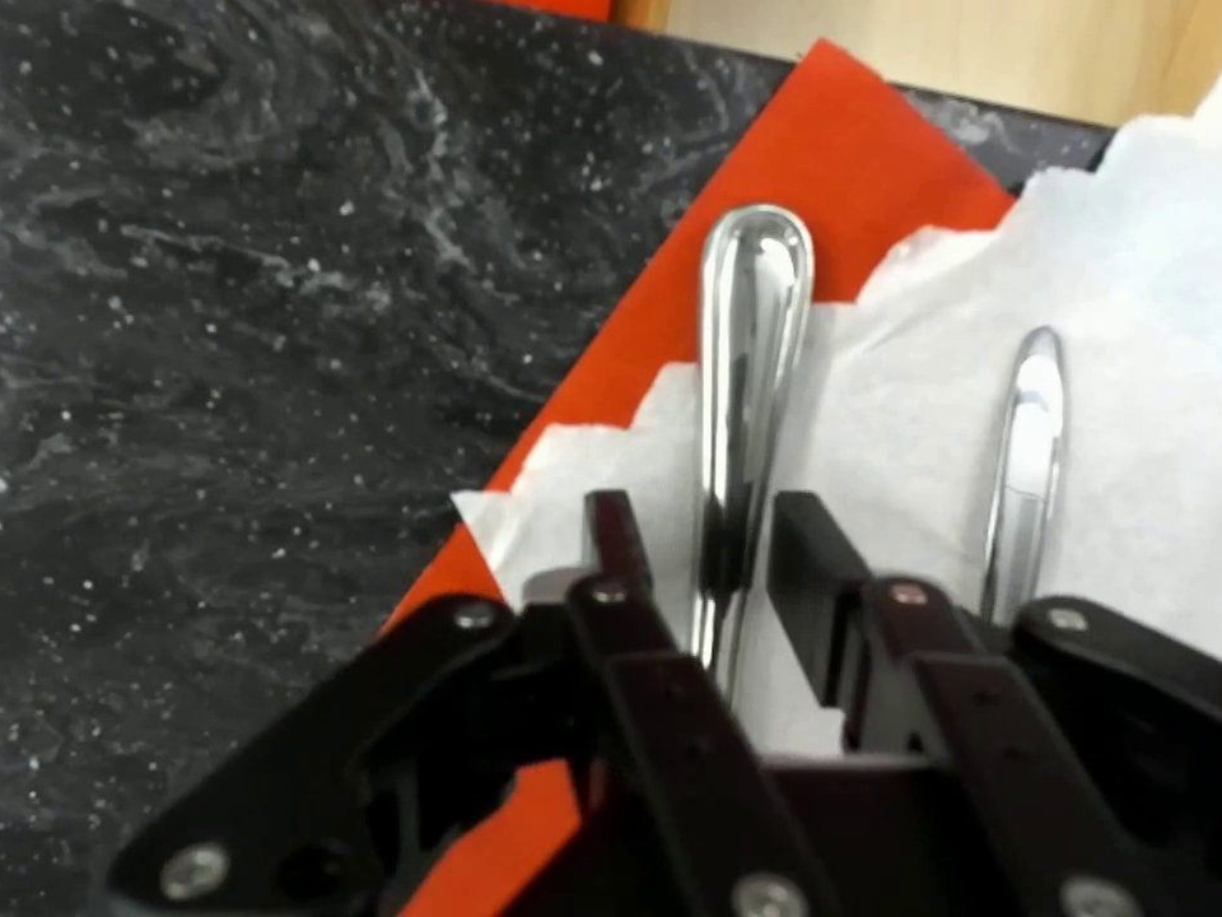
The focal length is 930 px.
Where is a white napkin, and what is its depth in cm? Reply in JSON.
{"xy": [1183, 320], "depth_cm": 18.8}
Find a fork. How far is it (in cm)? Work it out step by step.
Location: (1025, 471)
Edge pixels: (998, 472), (1058, 482)
Apparent size = √((1058 − 998)² + (482 − 472)²) = 61 px
Real size ≈ 1.3 cm
Distance = focal length × real size / apparent size = 930 × 1.3 / 61 = 19.8 cm
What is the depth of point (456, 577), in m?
0.178
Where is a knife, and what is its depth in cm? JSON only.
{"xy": [738, 408], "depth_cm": 17.4}
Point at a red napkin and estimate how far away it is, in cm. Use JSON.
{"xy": [858, 166], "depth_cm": 18.1}
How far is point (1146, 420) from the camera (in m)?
0.188
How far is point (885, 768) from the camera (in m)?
0.096
